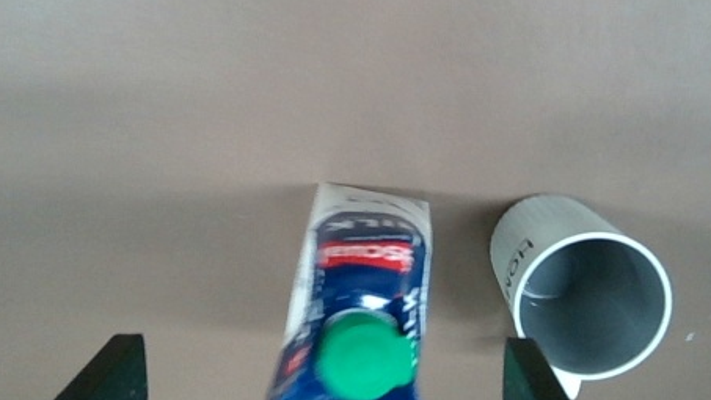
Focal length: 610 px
* **fingertip approach distance the cup at (586,294):** 226 mm
* **axial distance tip to the milk at (355,364):** 53 mm
* **the cup at (586,294) side relative to gripper (left/right):** right
* **TCP lateral offset to the milk at (355,364):** 8 mm right
